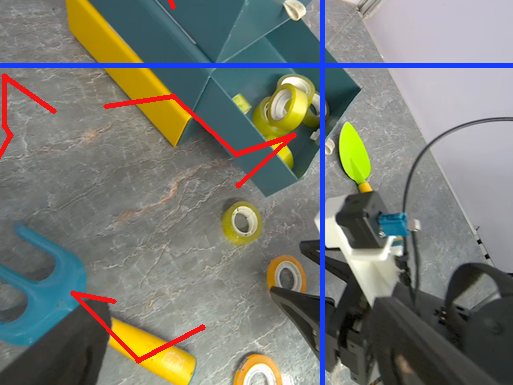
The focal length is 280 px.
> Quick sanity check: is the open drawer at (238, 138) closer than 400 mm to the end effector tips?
yes
